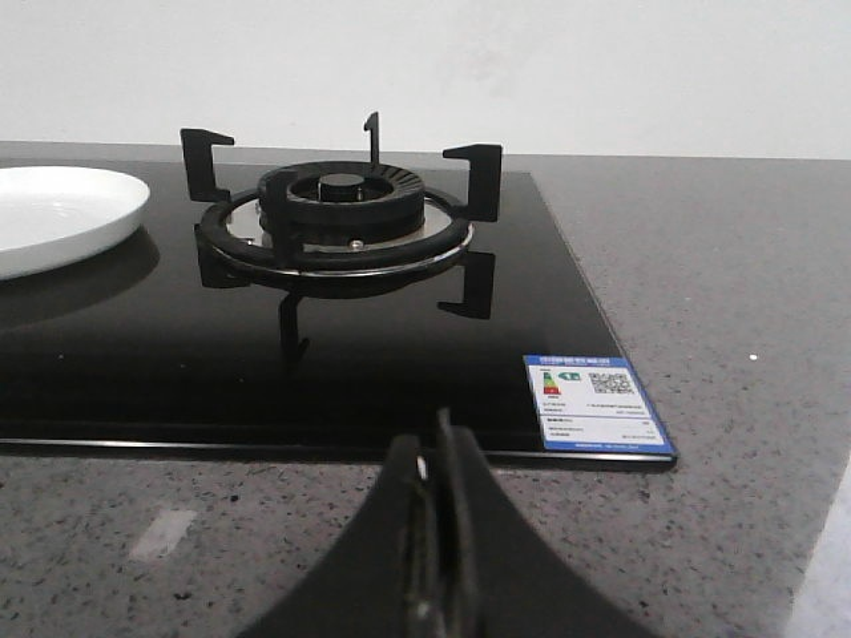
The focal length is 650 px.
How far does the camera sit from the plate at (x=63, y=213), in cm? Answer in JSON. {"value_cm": 45.2}
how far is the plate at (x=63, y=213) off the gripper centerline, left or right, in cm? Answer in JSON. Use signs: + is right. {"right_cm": -25.1}
